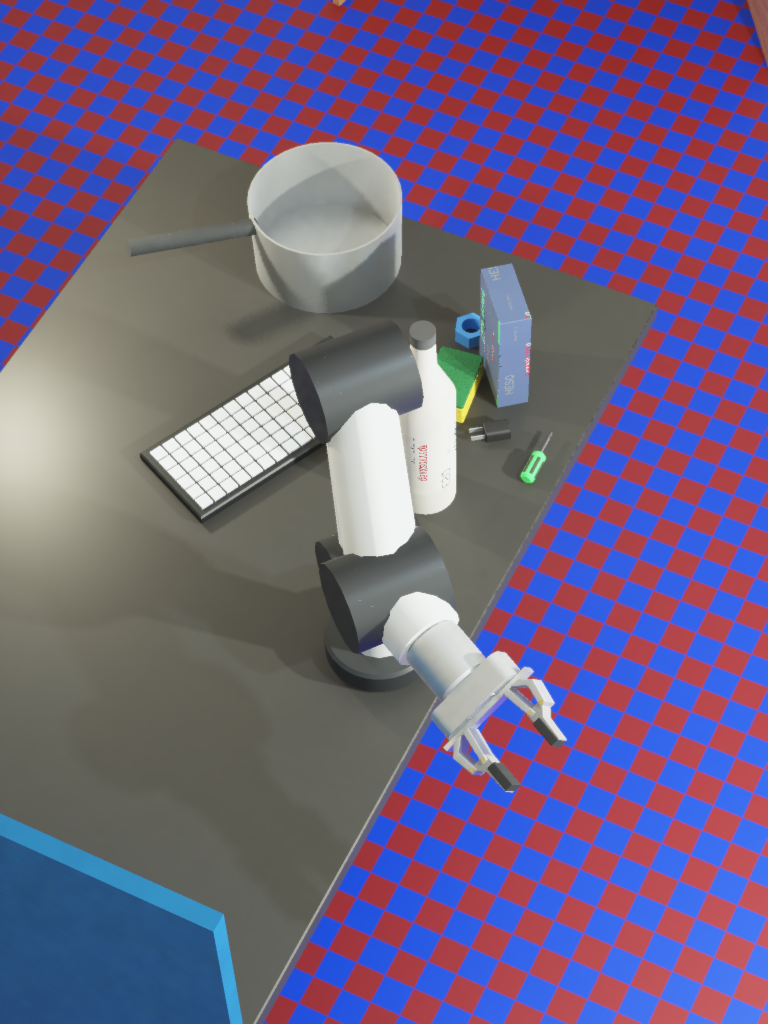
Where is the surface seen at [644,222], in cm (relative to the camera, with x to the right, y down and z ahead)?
(43.9, -48.8, 395.2)

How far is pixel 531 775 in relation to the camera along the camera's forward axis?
3.33 m

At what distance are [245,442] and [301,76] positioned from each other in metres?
1.44

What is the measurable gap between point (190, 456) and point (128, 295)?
0.29 metres

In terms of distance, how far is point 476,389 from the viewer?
117.12 inches

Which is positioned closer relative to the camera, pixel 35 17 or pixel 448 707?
pixel 448 707

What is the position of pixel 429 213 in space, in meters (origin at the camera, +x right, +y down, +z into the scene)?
(0.077, -0.506, 3.976)

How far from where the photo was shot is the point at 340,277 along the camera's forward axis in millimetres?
3003

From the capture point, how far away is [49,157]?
13.367ft

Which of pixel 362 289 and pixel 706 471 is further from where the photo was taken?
pixel 706 471

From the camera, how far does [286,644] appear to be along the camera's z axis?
2.76m

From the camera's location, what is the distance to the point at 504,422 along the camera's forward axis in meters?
2.92

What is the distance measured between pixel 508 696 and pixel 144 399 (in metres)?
0.87

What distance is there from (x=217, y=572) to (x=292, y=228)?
22.08 inches

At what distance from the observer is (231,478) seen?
113.66 inches

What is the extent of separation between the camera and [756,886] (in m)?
3.22

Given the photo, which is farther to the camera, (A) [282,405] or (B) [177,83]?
(B) [177,83]
